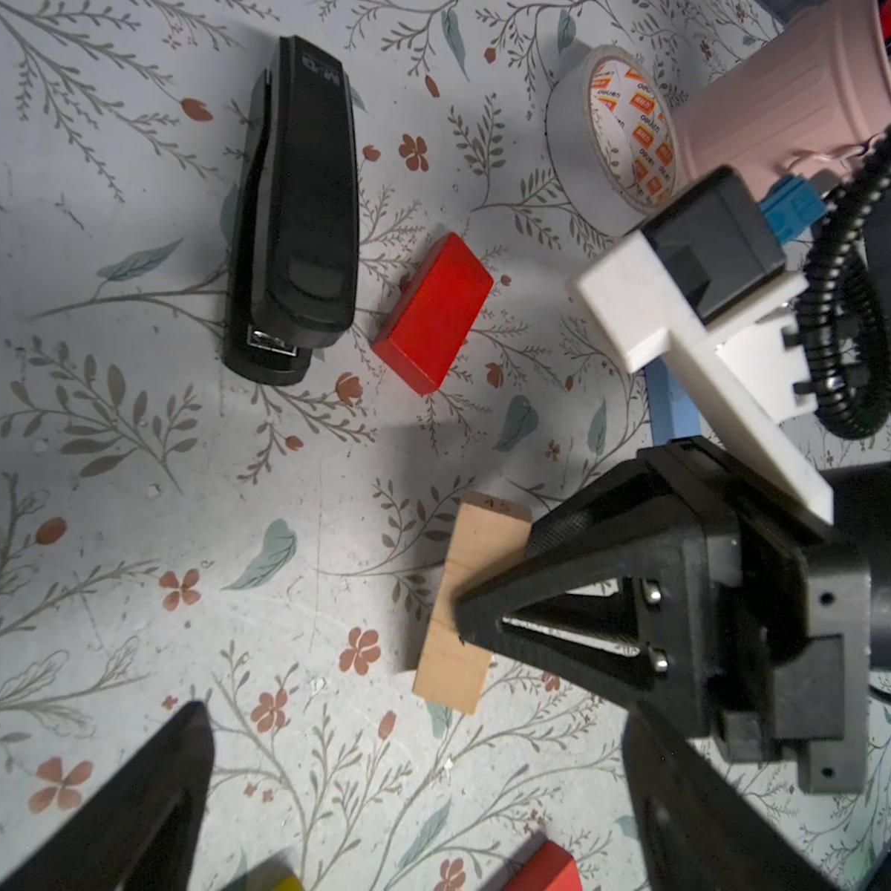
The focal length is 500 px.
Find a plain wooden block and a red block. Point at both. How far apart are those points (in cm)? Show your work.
Plain wooden block: at (493, 524), depth: about 16.6 cm
Red block: at (419, 341), depth: about 19.6 cm
Offset in the image plane: about 6.7 cm
Depth offset = 19.6 - 16.6 = 3.0 cm
Distance = sqrt(offset in the image plane^2 + depth offset^2) = sqrt(6.7^2 + 3.0^2) = 7.3 cm
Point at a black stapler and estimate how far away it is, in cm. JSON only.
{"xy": [295, 246], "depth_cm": 14.0}
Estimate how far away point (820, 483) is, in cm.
12.9
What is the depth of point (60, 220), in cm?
14.9
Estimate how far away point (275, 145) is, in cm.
14.7
